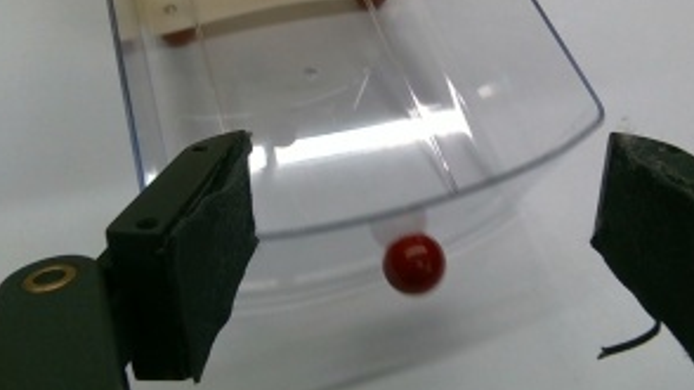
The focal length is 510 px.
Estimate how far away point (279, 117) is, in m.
0.212
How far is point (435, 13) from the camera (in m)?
0.262
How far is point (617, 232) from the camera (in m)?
0.094
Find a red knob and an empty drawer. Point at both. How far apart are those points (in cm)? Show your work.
Red knob: pixel (414, 263), depth ~ 13.9 cm
Empty drawer: pixel (348, 95), depth ~ 22.2 cm
Difference across the image ~ 6.0 cm
Depth difference = 22.2 - 13.9 = 8.3 cm
Distance = sqrt(difference across the image**2 + depth difference**2) = sqrt(6.0**2 + 8.3**2) = 10.2 cm
